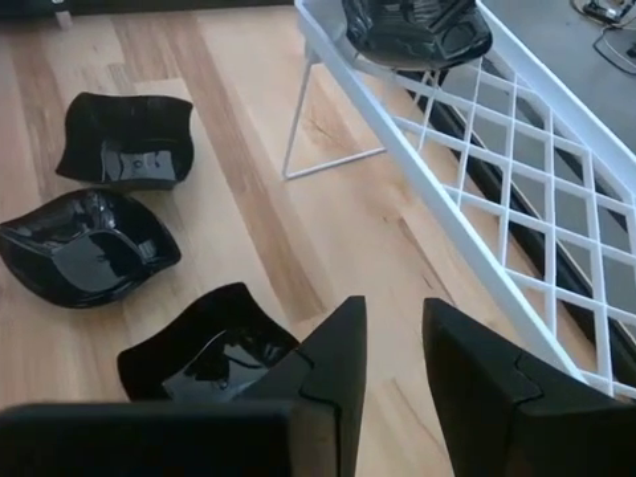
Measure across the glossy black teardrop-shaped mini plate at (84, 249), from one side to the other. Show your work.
True size ~ 7.8 cm
Opposite edges: (63, 196), (112, 301)
Apparent size = sqrt((112 - 63)**2 + (301 - 196)**2) = 116 px
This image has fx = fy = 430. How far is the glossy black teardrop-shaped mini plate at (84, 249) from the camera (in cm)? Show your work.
Depth = focal length * true size / apparent size = 430 * 7.8 / 116 = 28.9 cm
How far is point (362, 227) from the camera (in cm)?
36.0
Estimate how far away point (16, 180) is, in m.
0.308
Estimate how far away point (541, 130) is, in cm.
24.7
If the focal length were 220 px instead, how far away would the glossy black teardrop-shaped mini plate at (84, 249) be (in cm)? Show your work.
Depth = focal length * true size / apparent size = 220 * 7.8 / 116 = 14.8 cm
